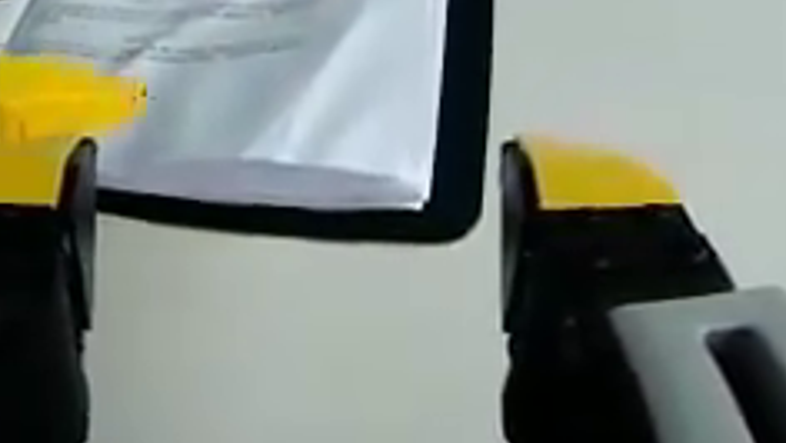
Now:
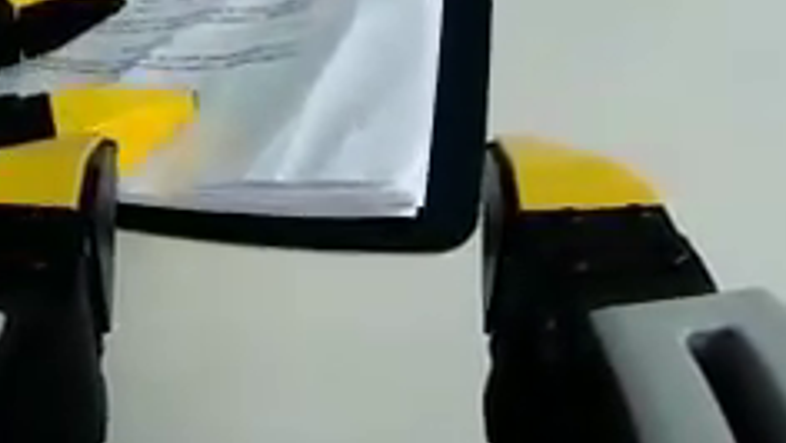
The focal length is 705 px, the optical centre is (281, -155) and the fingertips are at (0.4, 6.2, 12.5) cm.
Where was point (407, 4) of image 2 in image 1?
[411, 4]
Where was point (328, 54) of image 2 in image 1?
[330, 50]
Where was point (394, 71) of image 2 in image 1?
[397, 67]
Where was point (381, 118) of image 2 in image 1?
[384, 112]
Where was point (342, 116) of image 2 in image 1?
[344, 110]
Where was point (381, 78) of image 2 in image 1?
[384, 74]
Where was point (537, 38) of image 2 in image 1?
[535, 41]
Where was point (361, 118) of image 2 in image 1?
[363, 111]
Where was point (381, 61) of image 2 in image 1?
[384, 57]
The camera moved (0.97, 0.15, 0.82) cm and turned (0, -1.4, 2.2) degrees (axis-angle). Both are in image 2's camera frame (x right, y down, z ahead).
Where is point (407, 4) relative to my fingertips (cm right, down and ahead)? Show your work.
Same point in image 1: (411, 4)
Lens distortion: small
With the camera's turn undone = (411, 4) rotated by (0, 1.4, -2.2) degrees = (435, -1)
Shift in x = 435 - 407 = 28 px
Pixels from centre = 435 - 281 = 154 px
Depth = (focal length * move right - pixels from centre * move ahead) / shift = (705 * 0.97 - 154 * 0.82) / 28 = (683.85 - 126.28) / 28 = 557.57 / 28 = 19.9 cm
Right of the camera: about 3.7 cm
Down from the camera: about 4.6 cm
Offset = (right, down, depth) - fingertips = (3.7, 4.6, 19.9) - (0.4, 6.2, 12.5) = (3.3, -1.6, 7.4) cm
Is that point where the fingertips would close? no
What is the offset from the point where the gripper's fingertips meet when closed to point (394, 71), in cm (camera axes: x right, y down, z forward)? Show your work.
Same point in image 1: (397, 67)
Lens distortion: small
With the camera's turn undone = (397, 67) rotated by (0, 1.4, -2.2) degrees = (423, 63)
Shift in x = 423 - 394 = 29 px
Pixels from centre = 423 - 281 = 142 px
Depth = (focal length * move right - pixels from centre * move ahead) / shift = (705 * 0.97 - 142 * 0.82) / 29 = (683.85 - 116.44) / 29 = 567.41 / 29 = 19.6 cm
Right of the camera: about 3.3 cm
Down from the camera: about 6.6 cm
Offset = (right, down, depth) - fingertips = (3.3, 6.6, 19.6) - (0.4, 6.2, 12.5) = (2.9, 0.4, 7.1) cm
Is that point where the fingertips would close? no
